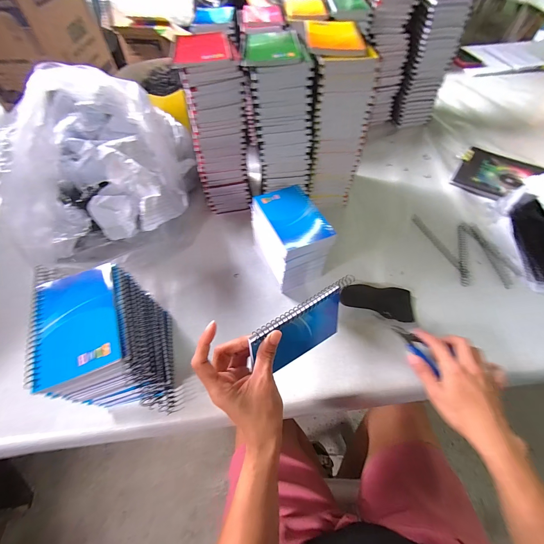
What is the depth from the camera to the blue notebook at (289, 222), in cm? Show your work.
Opposite edges: (254, 198), (335, 234)
Real size across the view: about 13.6 cm
Size in the image = sqrt((335 - 254)^2 + (234 - 198)^2) = 89 px
Focal length: about 270 px
Distance = focal length * real size / size in the image = 270 * 13.6 / 89 = 41.3 cm
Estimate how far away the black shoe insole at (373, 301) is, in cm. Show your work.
Opposite edges: (341, 291), (413, 309)
Real size across the view: about 12.7 cm
Size in the image = sqrt((413 - 341)^2 + (309 - 291)^2) = 74 px
Distance = focal length * real size / size in the image = 270 * 12.7 / 74 = 46.3 cm
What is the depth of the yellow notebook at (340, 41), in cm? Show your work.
Opposite edges: (304, 38), (365, 40)
Real size across the view: about 9.3 cm
Size in the image = sqrt((365 - 304)^2 + (40 - 38)^2) = 61 px
Distance = focal length * real size / size in the image = 270 * 9.3 / 61 = 41.2 cm
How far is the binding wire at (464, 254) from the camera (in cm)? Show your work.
Opposite edges: (461, 223), (464, 286)
Real size across the view: about 11.9 cm
Size in the image = sqrt((464 - 461)^2 + (286 - 223)^2) = 63 px
Distance = focal length * real size / size in the image = 270 * 11.9 / 63 = 51.0 cm
